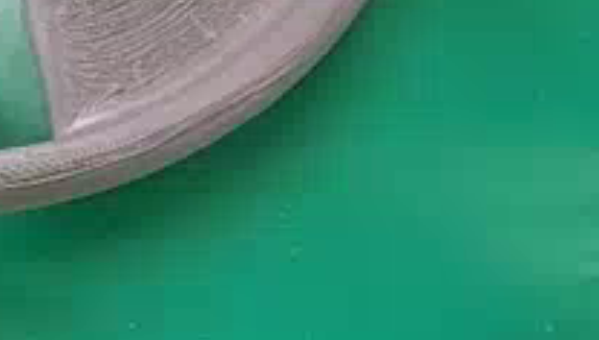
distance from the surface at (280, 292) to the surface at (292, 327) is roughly 1.3 cm
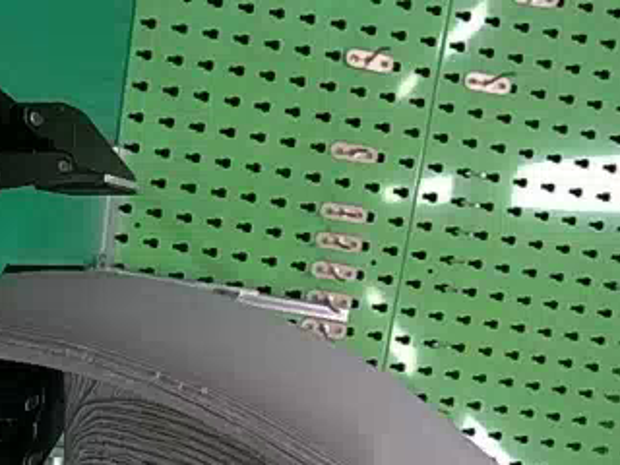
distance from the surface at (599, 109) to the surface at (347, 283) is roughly 51.6 cm
